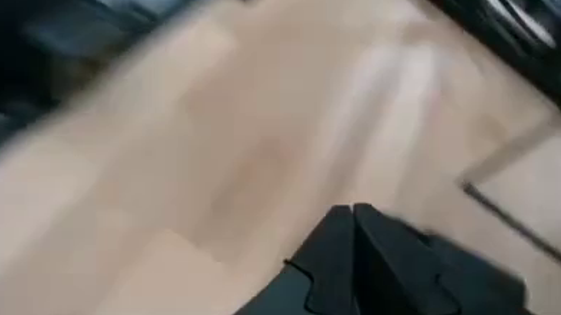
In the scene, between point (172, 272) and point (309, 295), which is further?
point (172, 272)

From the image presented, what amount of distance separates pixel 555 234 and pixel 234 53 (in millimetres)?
352

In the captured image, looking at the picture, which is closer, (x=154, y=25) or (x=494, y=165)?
(x=154, y=25)

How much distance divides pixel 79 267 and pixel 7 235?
38mm

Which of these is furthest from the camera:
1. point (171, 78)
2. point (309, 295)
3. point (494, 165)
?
point (494, 165)

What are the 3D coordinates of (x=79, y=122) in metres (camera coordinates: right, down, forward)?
(-0.122, -0.021, 0.287)

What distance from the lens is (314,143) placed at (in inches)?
14.26

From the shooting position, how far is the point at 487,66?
0.552 m

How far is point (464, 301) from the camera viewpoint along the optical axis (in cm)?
6.0

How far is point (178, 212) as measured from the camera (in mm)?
286

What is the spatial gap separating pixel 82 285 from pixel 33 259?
0.027 metres

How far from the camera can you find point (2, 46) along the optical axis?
0.280 m

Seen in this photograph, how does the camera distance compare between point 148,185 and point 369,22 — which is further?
point 369,22

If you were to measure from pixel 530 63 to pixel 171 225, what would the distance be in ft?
1.657

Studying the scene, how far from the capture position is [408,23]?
0.521m

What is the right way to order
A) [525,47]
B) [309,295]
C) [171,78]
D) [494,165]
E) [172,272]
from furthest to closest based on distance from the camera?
[525,47] > [494,165] > [171,78] > [172,272] > [309,295]

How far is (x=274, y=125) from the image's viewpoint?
0.355 m

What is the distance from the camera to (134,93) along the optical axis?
31.3 centimetres

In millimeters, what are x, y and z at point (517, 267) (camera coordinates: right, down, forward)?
(206, 96, 394)

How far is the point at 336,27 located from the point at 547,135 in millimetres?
292

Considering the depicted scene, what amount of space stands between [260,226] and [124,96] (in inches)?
4.88

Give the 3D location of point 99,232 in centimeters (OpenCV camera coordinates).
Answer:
(-9.9, 4.1, 26.1)

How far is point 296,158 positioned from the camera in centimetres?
34.8
